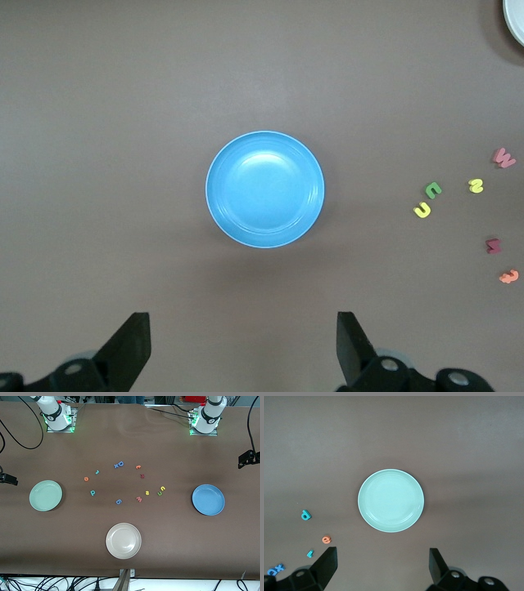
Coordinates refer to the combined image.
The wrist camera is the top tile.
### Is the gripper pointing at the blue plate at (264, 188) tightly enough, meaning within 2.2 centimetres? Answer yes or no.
No.

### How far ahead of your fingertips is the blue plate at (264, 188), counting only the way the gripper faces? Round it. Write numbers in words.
Thirty-nine centimetres.

